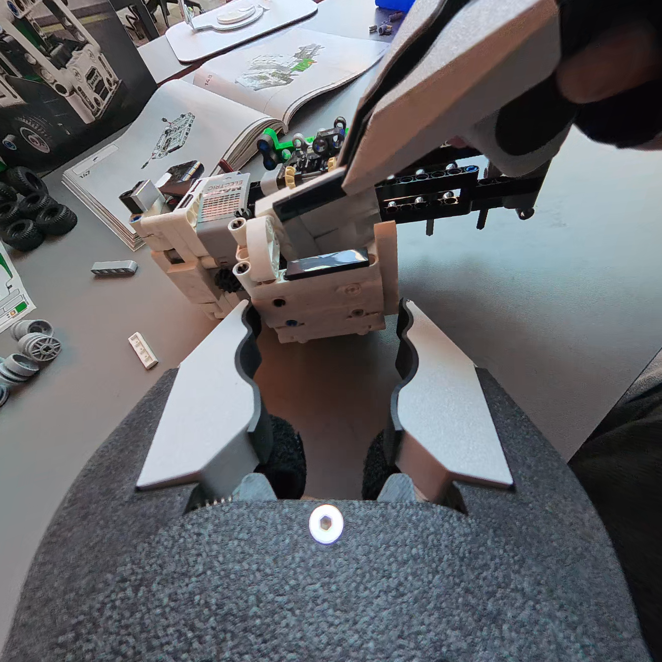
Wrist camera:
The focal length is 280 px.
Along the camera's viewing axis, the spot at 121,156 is 307 mm out.
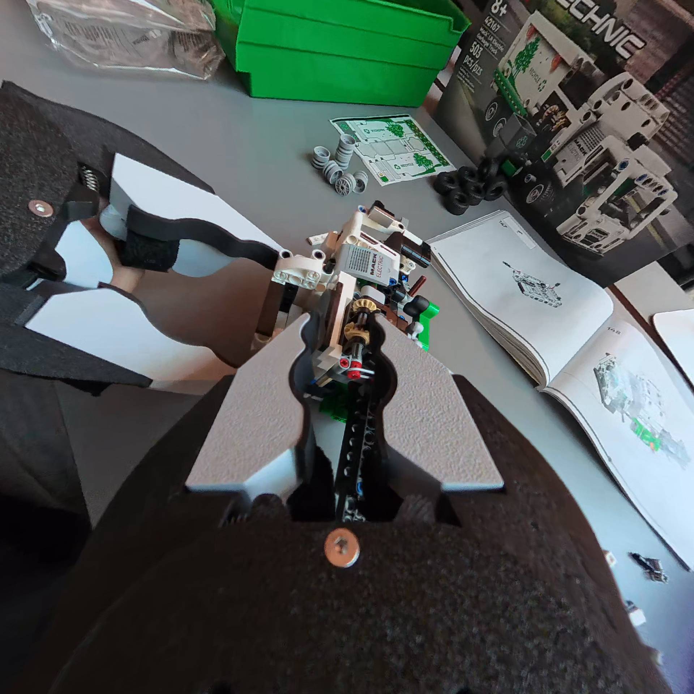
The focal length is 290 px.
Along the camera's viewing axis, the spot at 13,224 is 94 mm out.
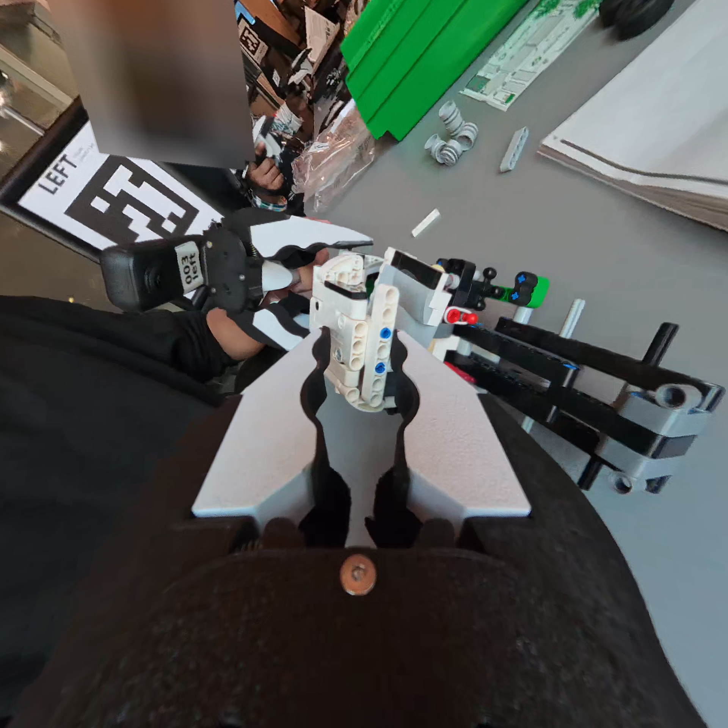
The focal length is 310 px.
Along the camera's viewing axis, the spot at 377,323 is 132 mm out.
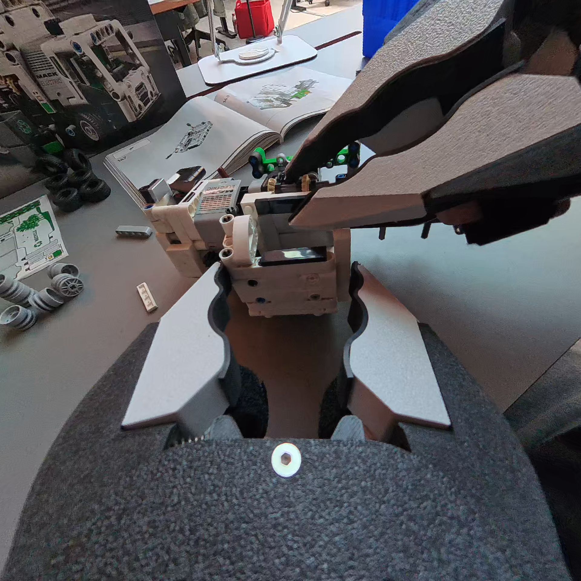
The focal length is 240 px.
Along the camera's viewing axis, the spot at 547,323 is 163 mm out.
